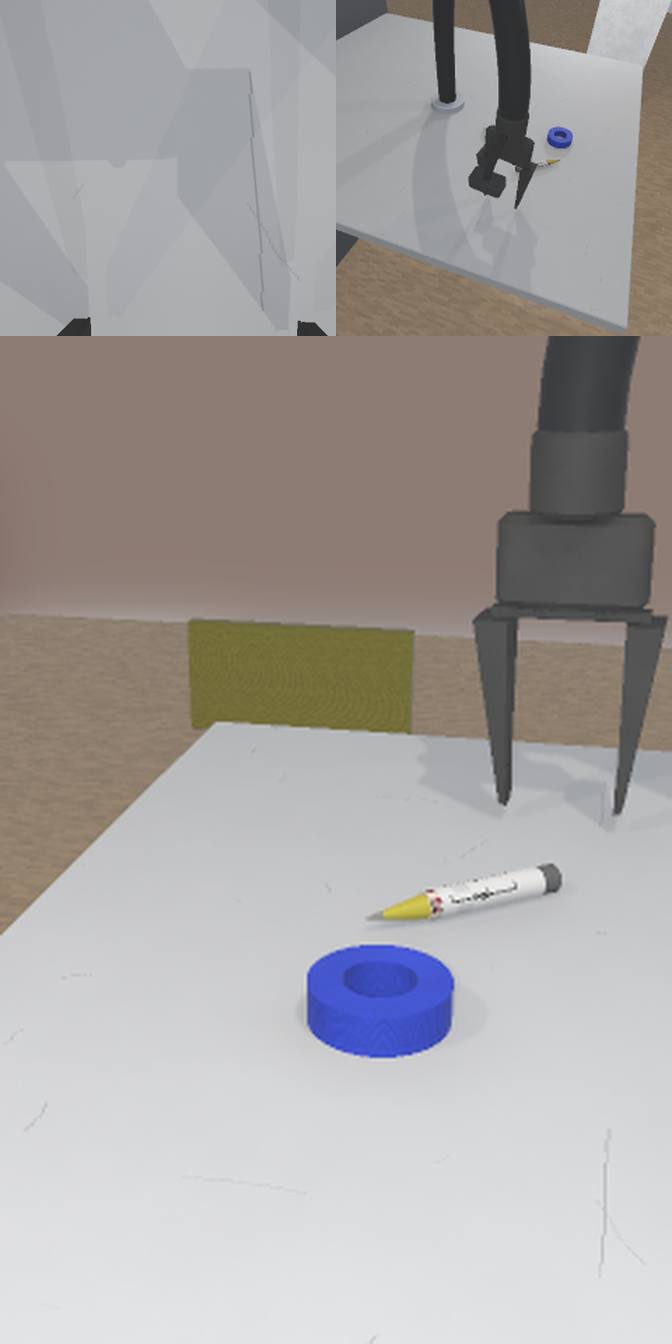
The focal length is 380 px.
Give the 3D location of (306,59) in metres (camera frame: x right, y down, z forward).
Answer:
(0.042, -0.033, 0.115)

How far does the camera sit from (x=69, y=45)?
11.8 cm

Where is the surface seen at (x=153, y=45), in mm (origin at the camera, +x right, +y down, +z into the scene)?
(-4, -37, 117)

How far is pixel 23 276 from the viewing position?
5.06 inches

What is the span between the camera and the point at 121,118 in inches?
4.72

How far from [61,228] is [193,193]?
4.4 centimetres

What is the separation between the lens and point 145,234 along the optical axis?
12.5cm

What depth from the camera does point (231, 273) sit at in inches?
4.95

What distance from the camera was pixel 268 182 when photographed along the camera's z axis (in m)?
0.12

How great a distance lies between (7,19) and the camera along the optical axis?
117mm

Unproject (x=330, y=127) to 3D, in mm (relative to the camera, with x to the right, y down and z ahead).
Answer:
(51, -13, 118)

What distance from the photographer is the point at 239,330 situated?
0.421ft

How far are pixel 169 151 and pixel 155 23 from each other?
3.9cm

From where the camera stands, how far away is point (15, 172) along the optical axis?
0.406 ft

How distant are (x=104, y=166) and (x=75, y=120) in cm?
1.7
